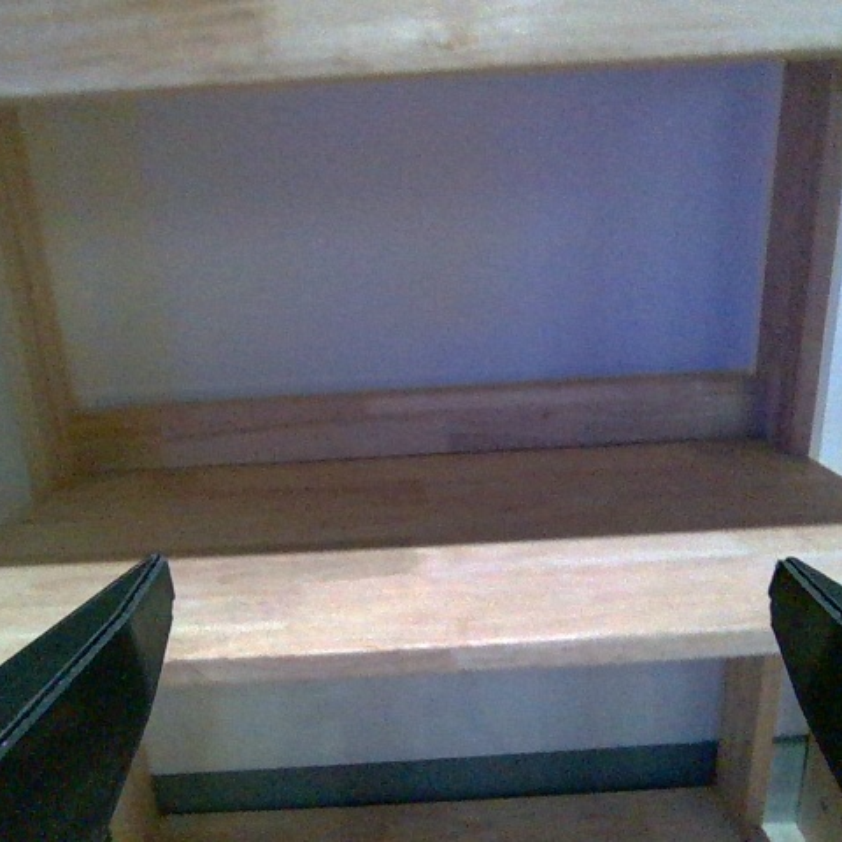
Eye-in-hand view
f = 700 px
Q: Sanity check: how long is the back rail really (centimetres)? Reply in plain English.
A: End to end, the back rail spans about 60.6 centimetres.
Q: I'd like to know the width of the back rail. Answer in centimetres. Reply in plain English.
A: To fit around the back rail, the fingers should spread 5.7 centimetres.
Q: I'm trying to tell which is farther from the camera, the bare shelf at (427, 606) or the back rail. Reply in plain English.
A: Of the bare shelf and the back rail, the camera is farther from the back rail.
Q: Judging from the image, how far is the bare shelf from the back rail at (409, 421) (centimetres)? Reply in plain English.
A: The estimated distance from the back rail to the bare shelf is 24.8 centimetres.
